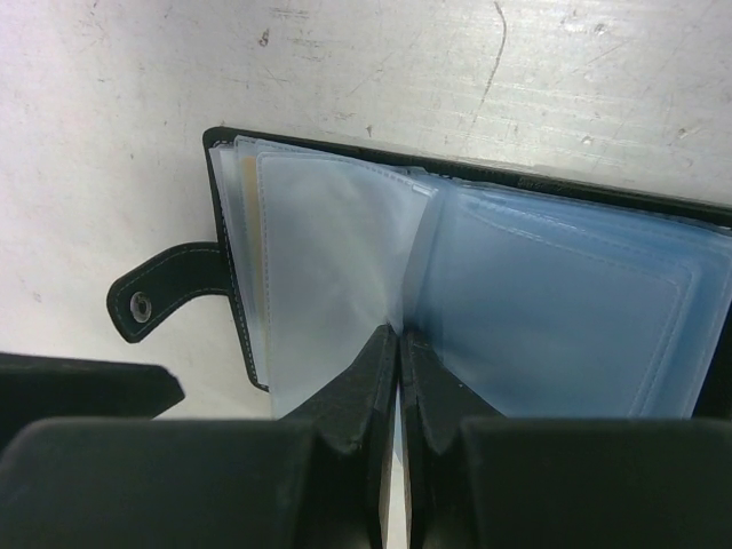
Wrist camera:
Input: Tell me how far into the scene the surface at (204,65) sits, measured from the camera. (in centimetres) Roughly is fine. Write numbers in words.
Output: Fifteen centimetres.
Input: Estimate how far from the lens the surface at (204,76) is. (in centimetres) Roughly is fine. Write numbers in words.
Output: Fifteen centimetres.
Input: the depth at the surface at (548,133), in centimetres? Roughly is fine. Write numbers in words.
Output: Ten centimetres.
Input: Estimate the camera's range to the surface at (689,120). (in centimetres) Roughly is fine. Write numbers in words.
Output: Nine centimetres.
Input: The surface at (689,120) is how far from the surface at (472,397), in centimetres? Roughly is fine. Write numbers in words.
Output: Seven centimetres.
Input: In this picture, how far from the camera is the surface at (472,397), in centimetres? Roughly is fine. Write numbers in words.
Output: Nine centimetres.
Input: How far is the surface at (587,78) from me, looking through this camera, in centimetres? Roughly is fine. Write numbers in words.
Output: Ten centimetres.
